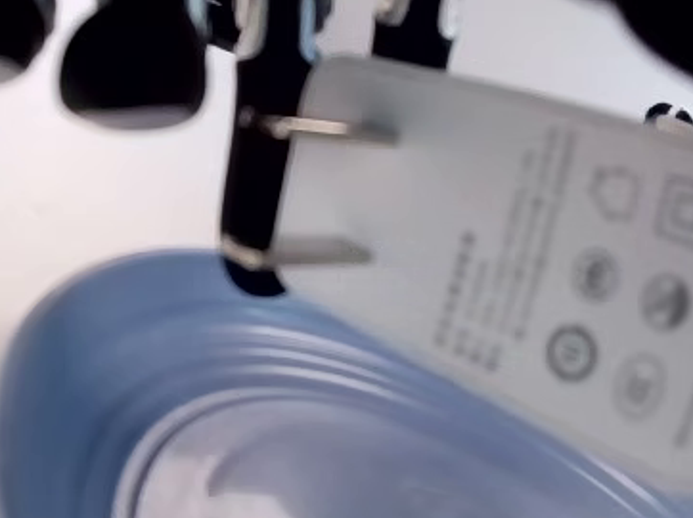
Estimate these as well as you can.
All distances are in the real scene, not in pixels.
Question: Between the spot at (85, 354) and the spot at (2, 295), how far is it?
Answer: 5.0 cm.

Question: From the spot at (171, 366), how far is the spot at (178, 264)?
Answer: 2.0 cm.

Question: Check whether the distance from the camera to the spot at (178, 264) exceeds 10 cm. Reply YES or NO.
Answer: YES.

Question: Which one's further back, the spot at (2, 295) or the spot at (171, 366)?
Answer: The spot at (2, 295).

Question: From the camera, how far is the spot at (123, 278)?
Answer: 12.9 cm.

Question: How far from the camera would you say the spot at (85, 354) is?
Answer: 11.6 cm.

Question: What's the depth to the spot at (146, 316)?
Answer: 13.2 cm.

